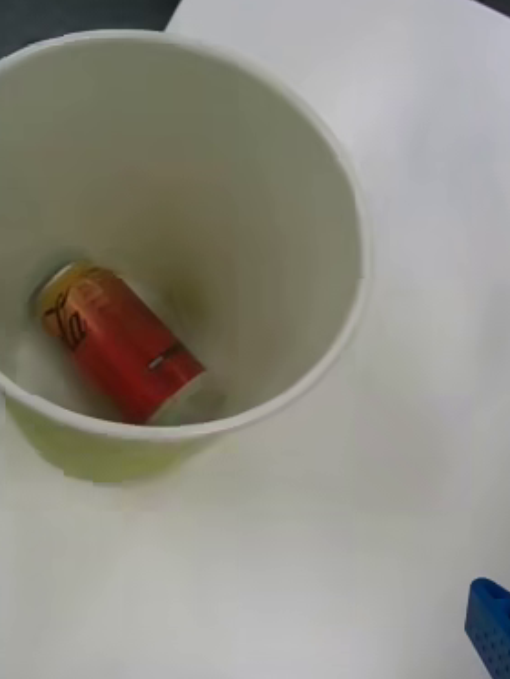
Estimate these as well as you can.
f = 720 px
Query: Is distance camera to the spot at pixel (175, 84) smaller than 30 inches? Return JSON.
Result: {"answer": true}
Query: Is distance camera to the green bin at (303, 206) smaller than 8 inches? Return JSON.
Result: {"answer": false}
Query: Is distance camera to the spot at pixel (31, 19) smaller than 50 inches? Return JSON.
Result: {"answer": false}
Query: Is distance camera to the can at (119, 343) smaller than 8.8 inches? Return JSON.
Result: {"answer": false}
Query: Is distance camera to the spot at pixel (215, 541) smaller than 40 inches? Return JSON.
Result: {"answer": true}
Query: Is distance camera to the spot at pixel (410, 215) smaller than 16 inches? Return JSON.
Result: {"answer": false}
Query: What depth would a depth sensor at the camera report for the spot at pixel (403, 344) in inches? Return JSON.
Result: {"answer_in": 24.5}
